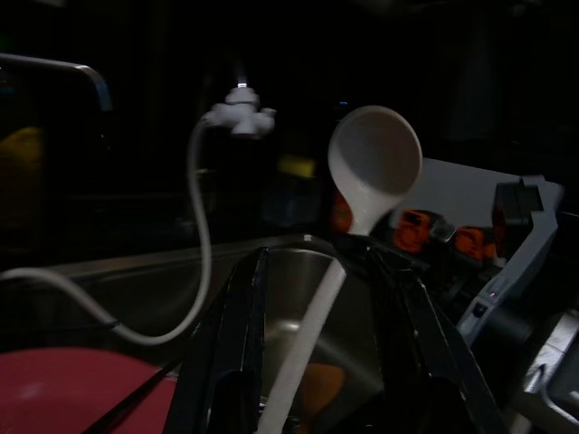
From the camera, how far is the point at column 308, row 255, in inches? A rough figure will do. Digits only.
29
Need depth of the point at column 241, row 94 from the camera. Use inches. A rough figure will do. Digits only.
18
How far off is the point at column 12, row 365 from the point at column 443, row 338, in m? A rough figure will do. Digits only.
0.31
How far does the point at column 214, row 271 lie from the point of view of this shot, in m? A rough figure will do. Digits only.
0.62
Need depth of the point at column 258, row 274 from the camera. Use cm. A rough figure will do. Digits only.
9
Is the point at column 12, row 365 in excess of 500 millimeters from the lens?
No
